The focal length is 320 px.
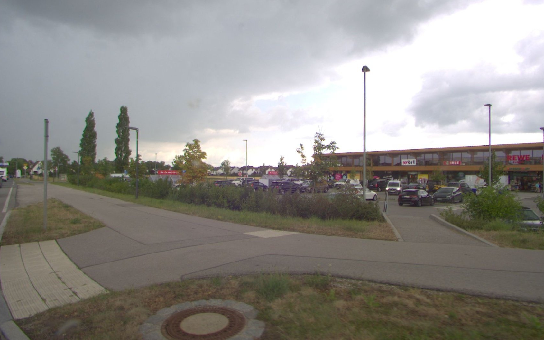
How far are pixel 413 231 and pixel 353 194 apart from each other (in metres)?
2.69

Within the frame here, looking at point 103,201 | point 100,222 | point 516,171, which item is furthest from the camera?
point 516,171

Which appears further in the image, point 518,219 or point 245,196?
point 245,196

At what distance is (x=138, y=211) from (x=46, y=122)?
18.3 feet

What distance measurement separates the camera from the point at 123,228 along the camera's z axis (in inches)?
313

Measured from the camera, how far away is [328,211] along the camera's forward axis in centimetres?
1165

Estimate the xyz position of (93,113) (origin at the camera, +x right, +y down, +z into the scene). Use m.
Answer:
(-40.62, -12.42, 71.44)

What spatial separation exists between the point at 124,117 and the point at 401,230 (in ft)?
260

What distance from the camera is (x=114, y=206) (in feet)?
47.6

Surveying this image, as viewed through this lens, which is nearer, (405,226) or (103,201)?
(405,226)

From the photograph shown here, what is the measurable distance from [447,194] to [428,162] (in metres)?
44.2

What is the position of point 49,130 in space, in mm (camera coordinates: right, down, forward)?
(-5439, -933, 7681)

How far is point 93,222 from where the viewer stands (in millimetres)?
8877

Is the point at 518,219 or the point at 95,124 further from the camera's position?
the point at 95,124

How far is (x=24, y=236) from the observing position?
6758 millimetres

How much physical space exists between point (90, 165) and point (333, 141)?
55.2m

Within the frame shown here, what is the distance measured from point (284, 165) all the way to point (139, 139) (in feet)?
100.0

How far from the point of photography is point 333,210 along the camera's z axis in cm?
1175

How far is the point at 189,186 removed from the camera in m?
21.4

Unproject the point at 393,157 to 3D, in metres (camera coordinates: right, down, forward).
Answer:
(29.81, -2.97, 77.55)

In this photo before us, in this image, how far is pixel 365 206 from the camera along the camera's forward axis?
10.7 meters

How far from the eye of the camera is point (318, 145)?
15459 mm

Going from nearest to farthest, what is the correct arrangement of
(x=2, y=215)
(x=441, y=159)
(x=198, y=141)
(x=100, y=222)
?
(x=100, y=222)
(x=2, y=215)
(x=198, y=141)
(x=441, y=159)
